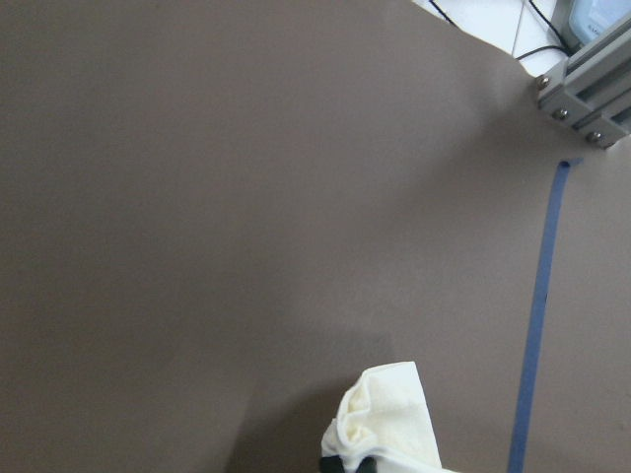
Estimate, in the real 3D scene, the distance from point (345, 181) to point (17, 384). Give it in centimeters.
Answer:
The 3D distance between point (345, 181) and point (17, 384) comes to 17.9 centimeters.
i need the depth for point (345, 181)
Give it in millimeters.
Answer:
The depth of point (345, 181) is 259 millimeters.
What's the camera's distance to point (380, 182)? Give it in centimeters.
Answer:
Point (380, 182) is at a depth of 26.7 centimeters.
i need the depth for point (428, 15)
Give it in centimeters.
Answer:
Along the camera's viewing axis, point (428, 15) is 32.7 centimeters out.
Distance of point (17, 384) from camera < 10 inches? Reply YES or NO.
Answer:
YES
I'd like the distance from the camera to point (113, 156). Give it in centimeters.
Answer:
The range from the camera to point (113, 156) is 21.8 centimeters.
